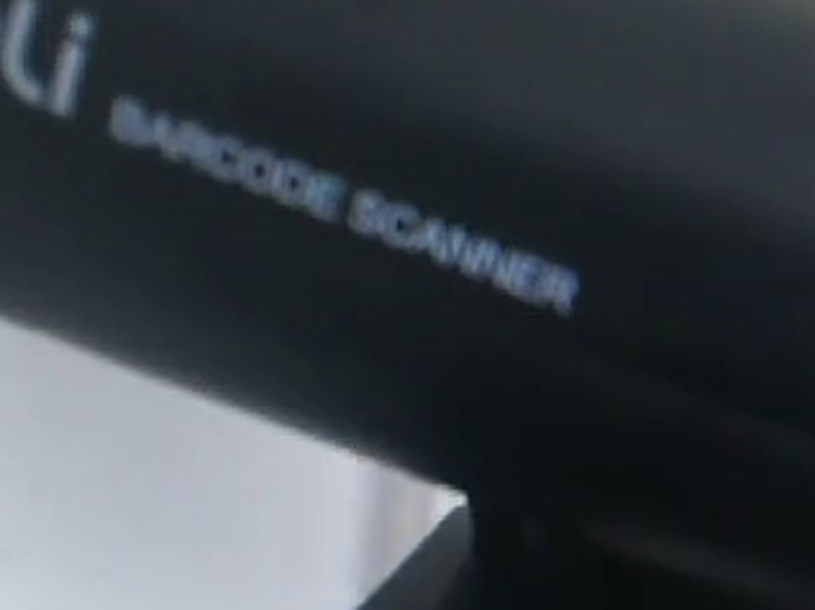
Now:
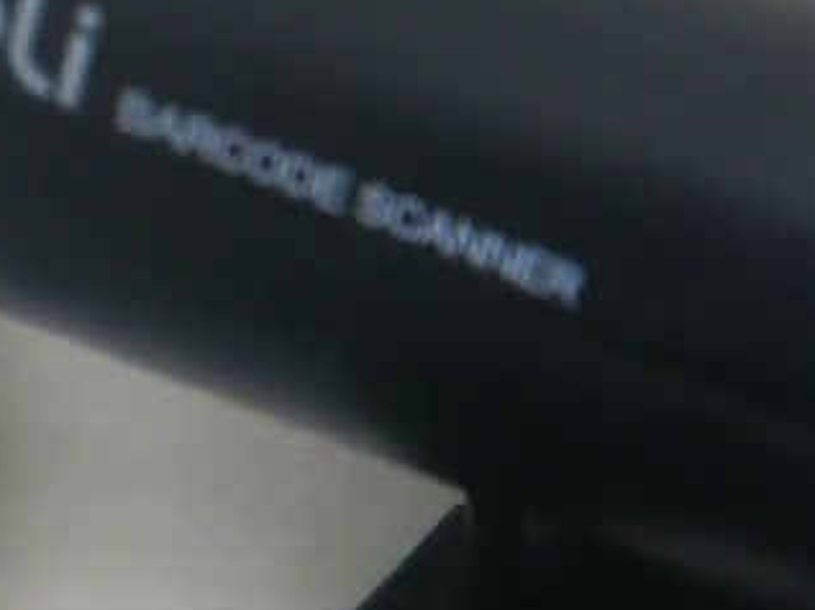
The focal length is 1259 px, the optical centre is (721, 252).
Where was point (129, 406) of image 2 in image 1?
hidden
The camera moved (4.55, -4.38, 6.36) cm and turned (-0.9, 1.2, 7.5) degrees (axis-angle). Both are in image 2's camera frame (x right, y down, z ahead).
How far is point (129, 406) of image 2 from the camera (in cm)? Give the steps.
Match in image 1: hidden, so can't triangulate
Depth: about 14.4 cm
